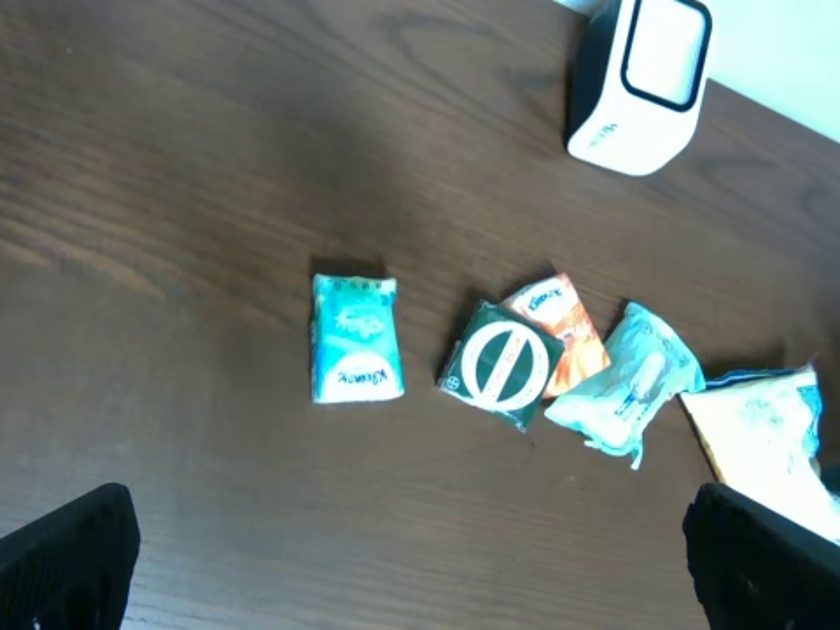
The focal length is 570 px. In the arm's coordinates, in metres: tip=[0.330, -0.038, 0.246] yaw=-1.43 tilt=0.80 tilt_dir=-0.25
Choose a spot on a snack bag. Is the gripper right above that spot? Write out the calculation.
Snack bag: at (548, 303)
Going straight down, the gripper lands at: (240, 484)
Gap right in the picture: about 0.189 m
Gap up in the picture: about 0.121 m
Picture right, in the arm's axes = (cos(yaw), sin(yaw)) = (cos(-1.43), sin(-1.43)) = (0.140, -0.990)
Picture up, in the arm's axes = (-sin(yaw), cos(yaw)) = (0.990, 0.140)
Move = gap right * picture right + gap up * picture up = 0.189 * (0.140, -0.990) + 0.121 * (0.990, 0.140) = (0.146, -0.170) m
New position = tip + move = (0.330, -0.038) + (0.146, -0.170) = (0.476, -0.208) m
Length of the move = sqrt(0.146^2 + (-0.170)^2) = 0.224 m
Lined up (within 0.02 m)? 0.224 >= 0.02, so no
